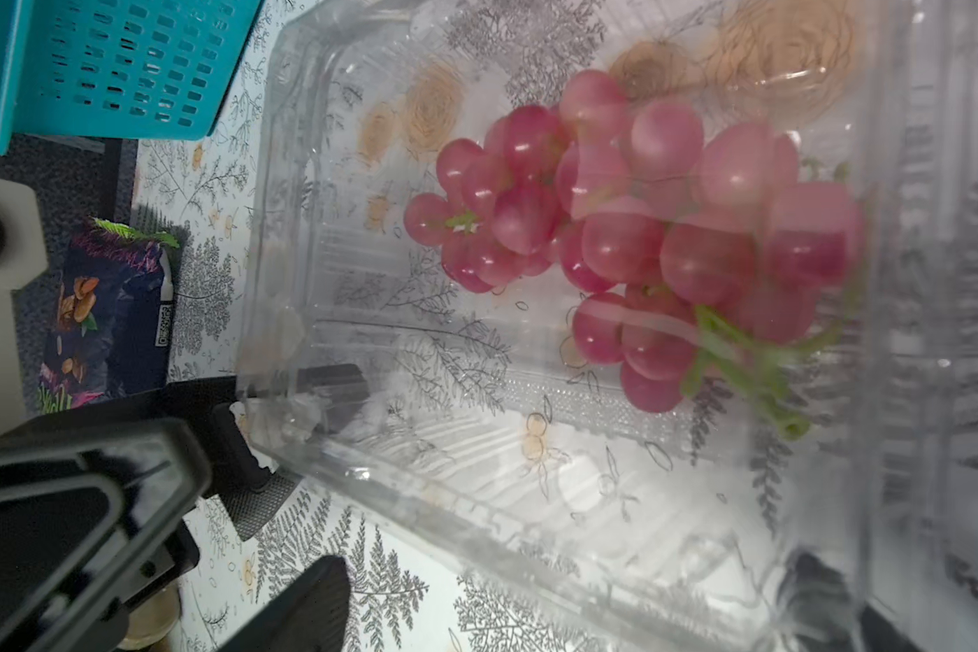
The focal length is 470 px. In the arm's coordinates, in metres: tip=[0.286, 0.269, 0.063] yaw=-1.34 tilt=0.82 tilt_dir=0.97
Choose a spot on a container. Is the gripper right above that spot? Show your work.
Container: pixel (704, 528)
Where the gripper would land: (667, 515)
Gap right in the picture ≈ 0.011 m
Gap up in the picture ≈ -0.003 m
Picture right, in the arm's axes = (cos(yaw), sin(yaw)) = (cos(-1.34), sin(-1.34)) = (0.229, -0.973)
Picture up, in the arm's axes = (-sin(yaw), cos(yaw)) = (0.973, 0.229)
Move = gap right · picture right + gap up · picture up = 0.011 · (0.229, -0.973) + (-0.003) · (0.973, 0.229) = (0.000, -0.011) m
Target = tip + move = (0.286, 0.269) + (0.000, -0.011) = (0.286, 0.258) m
Distance to move = √(0.000² + (-0.011)²) = 0.011 m
Lined up (within 0.02 m)? 0.011 < 0.02, so yes
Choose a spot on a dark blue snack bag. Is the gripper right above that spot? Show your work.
Dark blue snack bag: pixel (108, 341)
Where the gripper would land: (667, 515)
Gap right in the picture ≈ -0.437 m
Gap up in the picture ≈ 0.054 m
Picture right, in the arm's axes = (cos(yaw), sin(yaw)) = (cos(-1.34), sin(-1.34)) = (0.229, -0.973)
Picture up, in the arm's axes = (-sin(yaw), cos(yaw)) = (0.973, 0.229)
Move = gap right · picture right + gap up · picture up = -0.437 · (0.229, -0.973) + 0.054 · (0.973, 0.229) = (-0.048, 0.438) m
Target = tip + move = (0.286, 0.269) + (-0.048, 0.438) = (0.238, 0.707) m
Distance to move = √((-0.048)² + 0.438²) = 0.441 m
Lined up (within 0.02 m)? 0.441 ≥ 0.02, so no
